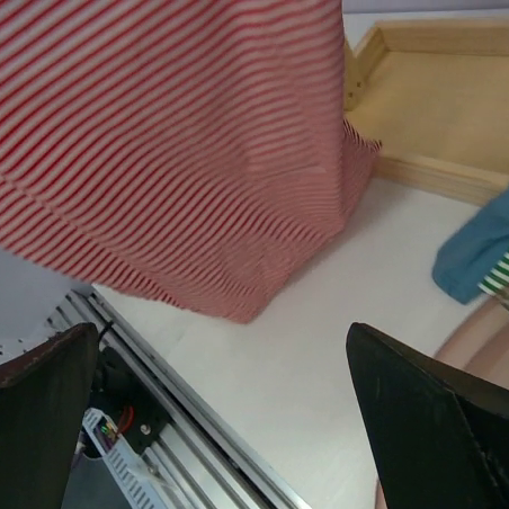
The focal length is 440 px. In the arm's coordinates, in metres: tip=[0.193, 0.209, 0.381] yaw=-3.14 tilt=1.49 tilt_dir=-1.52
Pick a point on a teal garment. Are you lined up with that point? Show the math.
Teal garment: pixel (473, 259)
Spot straight below the gripper: (440, 487)
Error right in the image ≈ 0.093 m
Error up in the image ≈ 0.202 m
Image right, in the arm's axes = (cos(yaw), sin(yaw)) = (cos(-3.14), sin(-3.14)) = (-1.000, -0.002)
Image up, in the arm's axes = (-sin(yaw), cos(yaw)) = (0.002, -1.000)
Move = error right × image right + error up × image up = 0.093 × (-1.000, -0.002) + 0.202 × (0.002, -1.000) = (-0.093, -0.202) m
Target = tip + move = (0.193, 0.209) + (-0.093, -0.202) = (0.100, 0.007) m
Length of the move = √((-0.093)² + (-0.202)²) = 0.222 m
Lined up (within 0.02 m)? 0.222 ≥ 0.02, so no
